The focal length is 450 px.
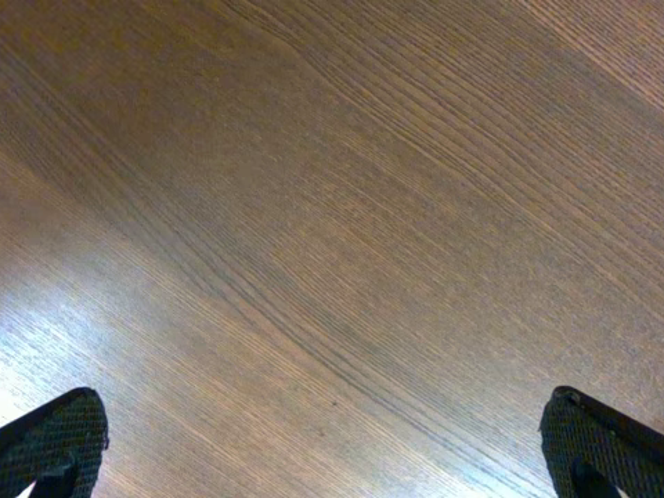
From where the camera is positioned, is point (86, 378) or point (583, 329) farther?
point (86, 378)

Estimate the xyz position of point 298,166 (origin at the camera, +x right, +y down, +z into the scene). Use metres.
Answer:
(-0.023, -0.056, 0.306)

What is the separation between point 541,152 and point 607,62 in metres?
0.066

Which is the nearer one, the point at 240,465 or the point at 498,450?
the point at 498,450

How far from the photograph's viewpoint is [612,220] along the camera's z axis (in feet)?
0.955

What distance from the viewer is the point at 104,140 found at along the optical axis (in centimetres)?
31.7

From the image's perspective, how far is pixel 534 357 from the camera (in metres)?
0.310

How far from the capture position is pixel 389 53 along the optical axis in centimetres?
29.0

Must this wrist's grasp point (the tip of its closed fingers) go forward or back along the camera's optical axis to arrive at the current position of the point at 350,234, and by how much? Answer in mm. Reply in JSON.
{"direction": "forward", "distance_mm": 214}

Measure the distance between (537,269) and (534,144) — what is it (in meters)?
0.082

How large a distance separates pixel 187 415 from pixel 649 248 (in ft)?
1.139

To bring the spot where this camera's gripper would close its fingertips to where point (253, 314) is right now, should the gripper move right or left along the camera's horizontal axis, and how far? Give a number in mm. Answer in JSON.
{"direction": "left", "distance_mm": 55}

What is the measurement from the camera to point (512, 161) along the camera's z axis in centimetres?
29.2

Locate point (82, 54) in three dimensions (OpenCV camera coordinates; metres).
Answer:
(-0.174, -0.135, 0.310)

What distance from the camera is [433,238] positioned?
0.998ft

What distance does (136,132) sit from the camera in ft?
1.029

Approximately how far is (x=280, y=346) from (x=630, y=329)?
0.789 ft

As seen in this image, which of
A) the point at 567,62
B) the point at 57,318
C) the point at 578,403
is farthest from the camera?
the point at 57,318

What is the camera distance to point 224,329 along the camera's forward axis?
32.9 cm

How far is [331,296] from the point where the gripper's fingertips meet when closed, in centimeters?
22.2

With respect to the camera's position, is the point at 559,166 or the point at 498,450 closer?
the point at 559,166

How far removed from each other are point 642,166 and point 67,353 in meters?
0.430

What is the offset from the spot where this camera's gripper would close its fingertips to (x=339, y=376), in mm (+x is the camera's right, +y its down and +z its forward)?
(7, 59, 231)

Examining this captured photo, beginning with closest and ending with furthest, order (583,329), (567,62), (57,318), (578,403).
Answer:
1. (578,403)
2. (567,62)
3. (583,329)
4. (57,318)

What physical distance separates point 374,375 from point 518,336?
4.07 inches

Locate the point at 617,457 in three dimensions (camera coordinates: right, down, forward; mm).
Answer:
(46, 34, 72)

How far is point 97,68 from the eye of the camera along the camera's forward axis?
310 millimetres
